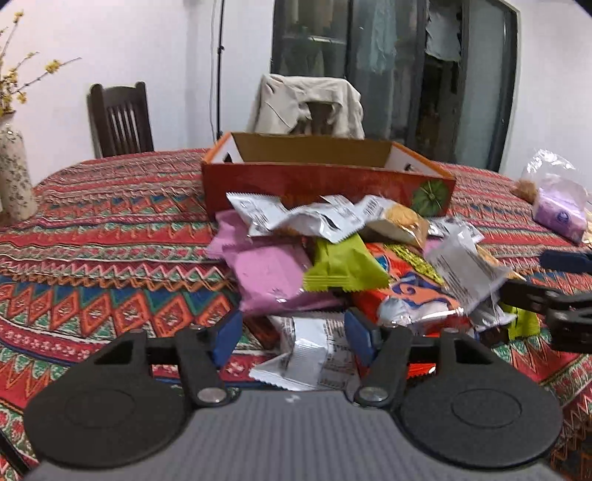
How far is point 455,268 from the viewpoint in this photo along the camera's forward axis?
0.615 ft

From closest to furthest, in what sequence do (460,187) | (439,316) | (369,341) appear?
(369,341) < (439,316) < (460,187)

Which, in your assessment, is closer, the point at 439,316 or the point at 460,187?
the point at 439,316

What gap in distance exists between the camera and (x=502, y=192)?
55.0cm

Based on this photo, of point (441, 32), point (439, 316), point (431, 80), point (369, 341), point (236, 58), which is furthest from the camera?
point (431, 80)

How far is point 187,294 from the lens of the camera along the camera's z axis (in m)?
0.207

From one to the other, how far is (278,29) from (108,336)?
6.683 ft

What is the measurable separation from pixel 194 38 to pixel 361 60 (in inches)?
57.05

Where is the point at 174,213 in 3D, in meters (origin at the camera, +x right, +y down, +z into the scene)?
(-0.151, -0.042, 0.327)

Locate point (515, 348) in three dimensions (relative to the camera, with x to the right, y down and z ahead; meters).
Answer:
(0.184, 0.084, 0.162)

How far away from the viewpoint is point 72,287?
194 millimetres

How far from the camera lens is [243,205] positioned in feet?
0.859

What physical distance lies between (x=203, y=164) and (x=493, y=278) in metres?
0.294

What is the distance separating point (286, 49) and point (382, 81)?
3.120ft

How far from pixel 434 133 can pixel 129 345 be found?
4.124m

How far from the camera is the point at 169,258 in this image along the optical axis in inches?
9.69

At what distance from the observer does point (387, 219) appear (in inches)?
10.33

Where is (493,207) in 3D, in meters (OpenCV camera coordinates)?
(0.394, -0.077, 0.435)

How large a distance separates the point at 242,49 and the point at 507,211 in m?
1.780

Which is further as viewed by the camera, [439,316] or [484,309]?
[484,309]

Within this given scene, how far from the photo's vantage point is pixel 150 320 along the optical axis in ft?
0.588

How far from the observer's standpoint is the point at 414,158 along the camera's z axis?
0.419 m

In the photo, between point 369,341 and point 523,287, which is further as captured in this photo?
point 523,287
